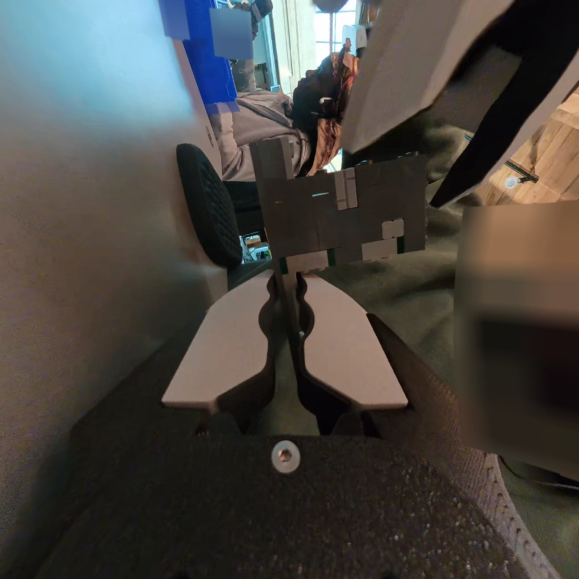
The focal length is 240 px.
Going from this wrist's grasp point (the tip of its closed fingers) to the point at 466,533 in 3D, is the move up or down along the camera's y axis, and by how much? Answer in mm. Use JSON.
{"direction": "down", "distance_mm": 50}

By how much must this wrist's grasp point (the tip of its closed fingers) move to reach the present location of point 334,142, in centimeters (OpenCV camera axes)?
(12.7, -40.0, 53.1)

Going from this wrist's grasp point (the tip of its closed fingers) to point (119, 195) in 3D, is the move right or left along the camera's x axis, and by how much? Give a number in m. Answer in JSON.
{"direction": "left", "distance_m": 0.087}

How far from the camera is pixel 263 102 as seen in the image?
2.552ft

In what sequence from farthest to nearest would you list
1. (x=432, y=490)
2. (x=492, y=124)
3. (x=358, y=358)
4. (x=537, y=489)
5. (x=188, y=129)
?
(x=188, y=129) > (x=537, y=489) > (x=492, y=124) > (x=358, y=358) > (x=432, y=490)

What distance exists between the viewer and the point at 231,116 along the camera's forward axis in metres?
0.749

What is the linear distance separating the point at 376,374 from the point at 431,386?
0.015 meters

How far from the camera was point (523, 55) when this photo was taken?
0.097 meters

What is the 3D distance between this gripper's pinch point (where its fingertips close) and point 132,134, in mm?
134

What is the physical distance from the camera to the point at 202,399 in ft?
0.207

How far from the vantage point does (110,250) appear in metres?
0.109

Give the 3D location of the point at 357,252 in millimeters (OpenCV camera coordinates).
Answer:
(31, -17, 111)

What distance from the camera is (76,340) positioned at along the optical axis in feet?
0.268

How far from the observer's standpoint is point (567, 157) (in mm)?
2047

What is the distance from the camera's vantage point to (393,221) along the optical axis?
0.107 meters

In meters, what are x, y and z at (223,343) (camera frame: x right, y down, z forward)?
(-0.022, 0.018, 0.080)

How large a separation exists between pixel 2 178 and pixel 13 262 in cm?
2.5

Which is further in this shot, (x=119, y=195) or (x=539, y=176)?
(x=539, y=176)

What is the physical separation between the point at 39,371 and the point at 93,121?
0.119 meters

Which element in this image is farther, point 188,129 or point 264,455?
point 188,129

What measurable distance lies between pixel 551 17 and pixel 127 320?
201mm

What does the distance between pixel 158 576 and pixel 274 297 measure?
3.80 inches

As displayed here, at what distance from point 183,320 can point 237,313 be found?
0.089m

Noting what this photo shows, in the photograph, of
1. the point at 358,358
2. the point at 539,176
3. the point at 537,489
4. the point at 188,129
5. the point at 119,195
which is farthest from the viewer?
the point at 539,176

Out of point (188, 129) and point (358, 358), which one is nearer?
point (358, 358)

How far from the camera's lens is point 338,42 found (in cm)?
402.2

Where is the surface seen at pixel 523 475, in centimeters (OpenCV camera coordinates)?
(19.1, 15.2, 19.8)
